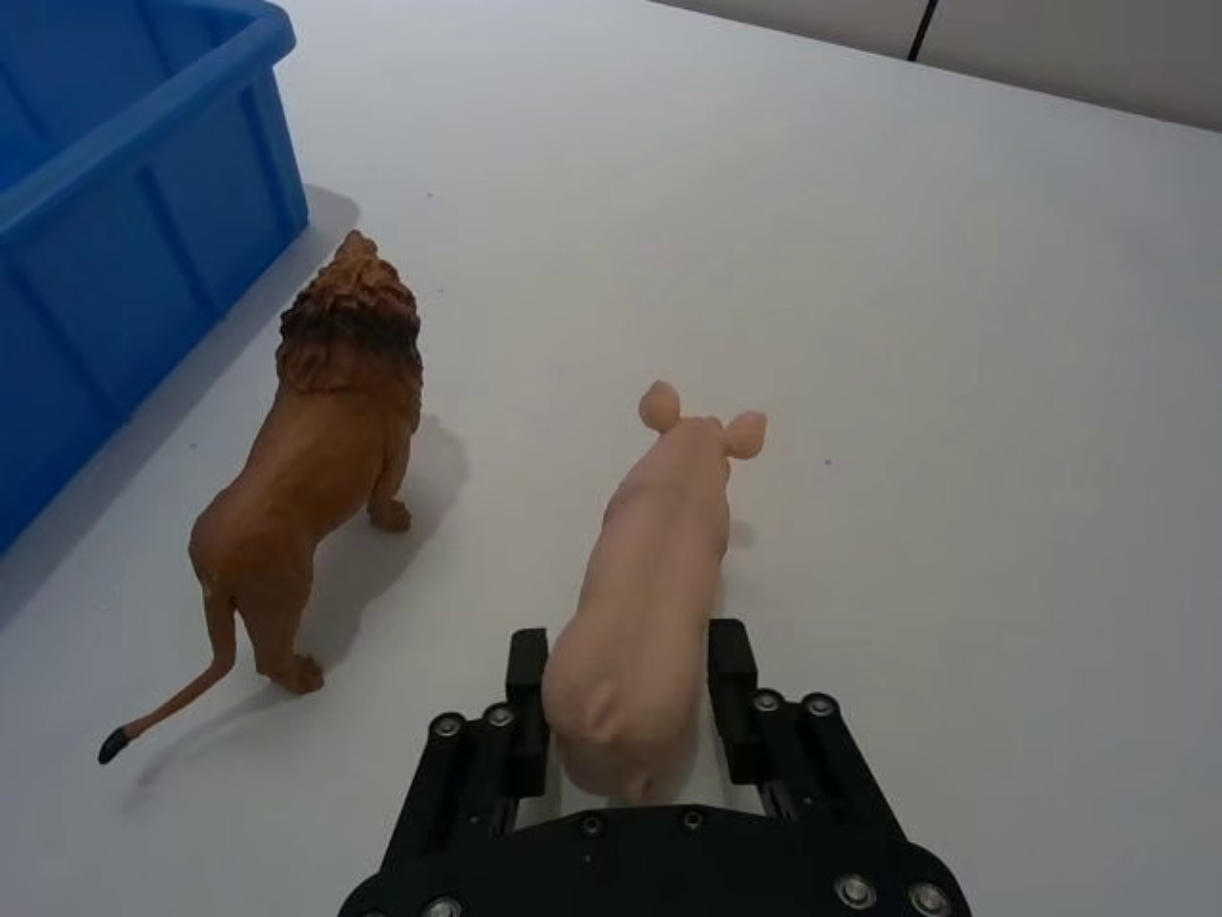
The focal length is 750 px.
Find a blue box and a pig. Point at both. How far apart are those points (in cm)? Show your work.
Blue box: pixel (149, 180), depth ≈ 19.7 cm
Pig: pixel (625, 667), depth ≈ 15.2 cm
Gap in the image plane ≈ 17.0 cm
Depth gap = 19.7 - 15.2 = 4.5 cm
Distance = sqrt(gap in the image plane^2 + depth gap^2) = sqrt(17.0^2 + 4.5^2) = 17.6 cm
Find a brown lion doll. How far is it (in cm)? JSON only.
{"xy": [333, 444], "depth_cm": 16.0}
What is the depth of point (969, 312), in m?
0.28
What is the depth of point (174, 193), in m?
0.21
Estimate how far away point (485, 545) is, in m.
0.20
